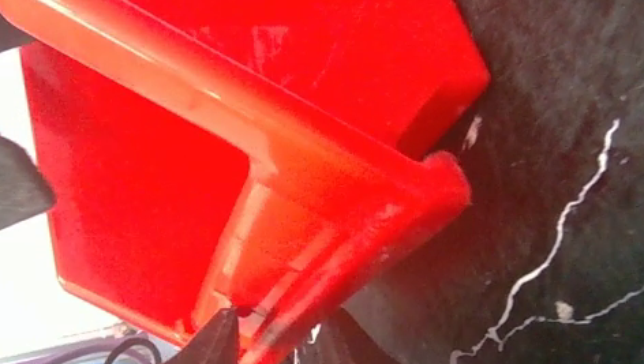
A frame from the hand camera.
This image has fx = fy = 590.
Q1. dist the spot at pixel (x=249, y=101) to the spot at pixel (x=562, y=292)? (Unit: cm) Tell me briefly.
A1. It's about 6.0 centimeters.

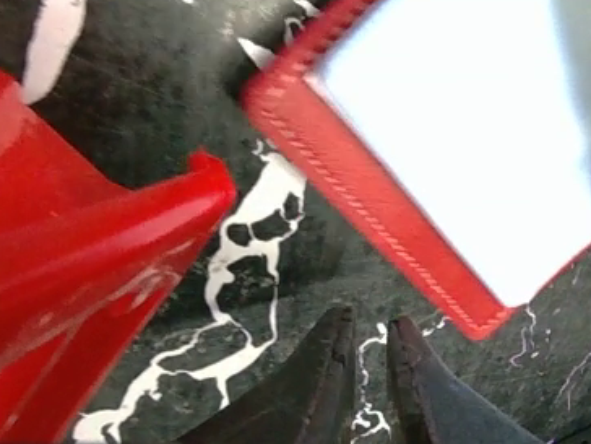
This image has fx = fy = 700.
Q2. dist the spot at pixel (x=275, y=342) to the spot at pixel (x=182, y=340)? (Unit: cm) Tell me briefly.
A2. It's about 2.2 centimeters.

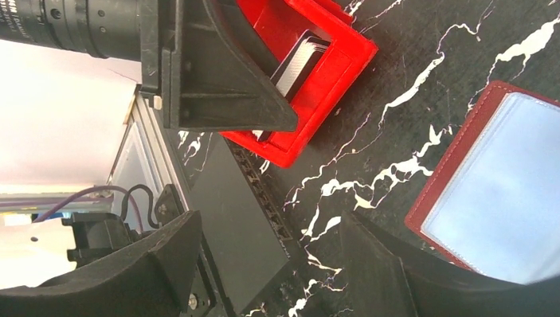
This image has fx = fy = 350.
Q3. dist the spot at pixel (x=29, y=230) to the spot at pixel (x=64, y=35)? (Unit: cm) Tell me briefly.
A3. It's about 24.3 centimeters.

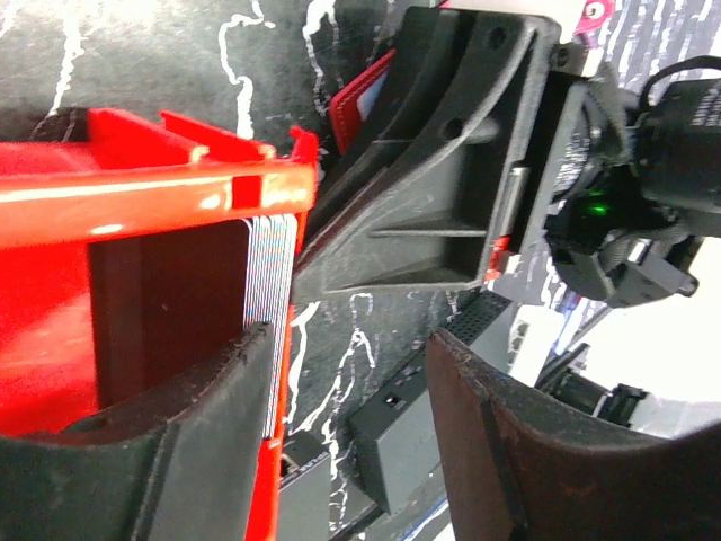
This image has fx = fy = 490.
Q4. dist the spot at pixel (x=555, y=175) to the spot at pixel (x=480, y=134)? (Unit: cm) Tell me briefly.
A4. It's about 4.1 centimeters.

